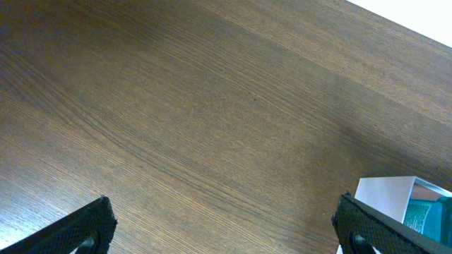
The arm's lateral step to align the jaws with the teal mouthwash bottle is 199 mm to the right.
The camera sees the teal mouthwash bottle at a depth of 222 mm.
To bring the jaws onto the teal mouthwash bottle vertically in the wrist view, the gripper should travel 102 mm down.
